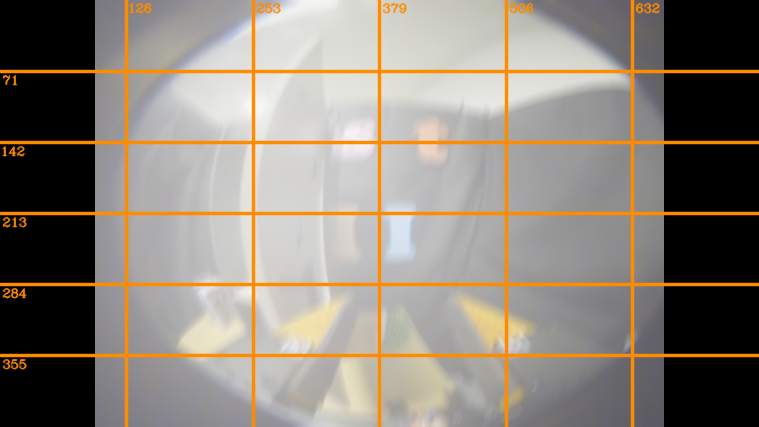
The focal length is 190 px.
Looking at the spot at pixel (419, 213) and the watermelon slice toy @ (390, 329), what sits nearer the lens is the watermelon slice toy @ (390, 329).
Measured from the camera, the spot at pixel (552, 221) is 20.7 inches away.
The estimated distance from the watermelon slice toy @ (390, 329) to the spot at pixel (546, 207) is 33.5 inches.
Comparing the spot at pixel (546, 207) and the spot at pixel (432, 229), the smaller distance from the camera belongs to the spot at pixel (546, 207).
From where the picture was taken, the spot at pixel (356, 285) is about 39.6 inches away.
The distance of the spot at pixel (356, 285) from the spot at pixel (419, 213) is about 22.4 inches.
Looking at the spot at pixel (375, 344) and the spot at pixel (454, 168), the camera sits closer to the spot at pixel (375, 344).
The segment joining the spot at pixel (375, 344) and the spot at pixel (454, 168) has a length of 39.7 inches.
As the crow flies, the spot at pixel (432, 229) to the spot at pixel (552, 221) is 23.3 inches.
